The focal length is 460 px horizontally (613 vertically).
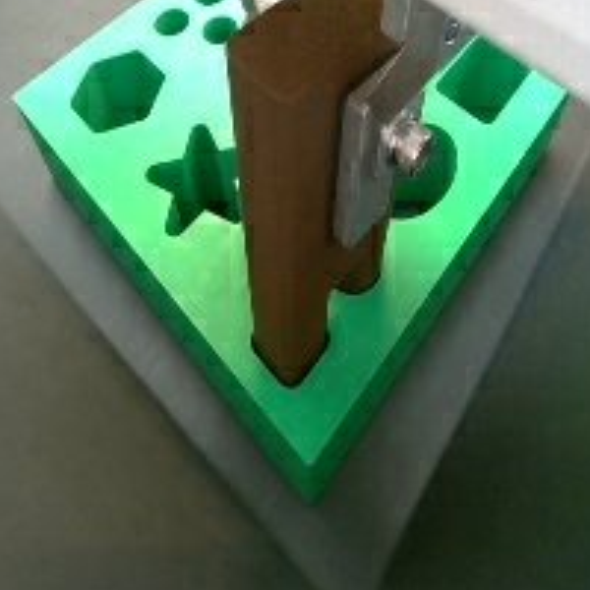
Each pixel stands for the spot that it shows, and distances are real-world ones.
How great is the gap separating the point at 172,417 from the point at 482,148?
182mm

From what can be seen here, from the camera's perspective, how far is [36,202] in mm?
288

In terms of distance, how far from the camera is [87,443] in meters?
0.184

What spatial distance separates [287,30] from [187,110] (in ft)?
0.480

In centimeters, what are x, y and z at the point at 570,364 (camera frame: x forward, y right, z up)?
(16.7, 10.0, -1.9)

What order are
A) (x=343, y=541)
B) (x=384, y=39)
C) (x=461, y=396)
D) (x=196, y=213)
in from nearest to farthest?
(x=384, y=39) < (x=343, y=541) < (x=461, y=396) < (x=196, y=213)

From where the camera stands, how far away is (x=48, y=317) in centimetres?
22.7

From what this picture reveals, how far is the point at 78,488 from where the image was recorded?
0.168m

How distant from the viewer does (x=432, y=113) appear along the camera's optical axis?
24.2 cm

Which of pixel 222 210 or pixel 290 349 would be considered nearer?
pixel 290 349

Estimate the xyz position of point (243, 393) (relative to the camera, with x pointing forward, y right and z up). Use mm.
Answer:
(190, -21, -30)

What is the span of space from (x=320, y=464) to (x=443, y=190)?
135 mm

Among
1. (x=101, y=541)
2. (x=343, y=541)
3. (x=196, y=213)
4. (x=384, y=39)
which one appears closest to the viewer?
(x=384, y=39)

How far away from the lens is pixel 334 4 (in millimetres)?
118

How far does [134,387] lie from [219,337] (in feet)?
0.189

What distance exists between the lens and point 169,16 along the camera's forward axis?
0.281 metres

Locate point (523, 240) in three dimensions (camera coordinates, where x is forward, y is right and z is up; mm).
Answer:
(265, 132, 24)

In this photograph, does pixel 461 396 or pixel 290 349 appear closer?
pixel 290 349

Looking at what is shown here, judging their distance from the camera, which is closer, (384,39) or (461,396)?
(384,39)

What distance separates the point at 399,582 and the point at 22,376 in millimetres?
166

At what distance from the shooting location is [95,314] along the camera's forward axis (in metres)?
0.252

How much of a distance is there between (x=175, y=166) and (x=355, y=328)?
115mm

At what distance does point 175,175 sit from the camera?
0.240 meters
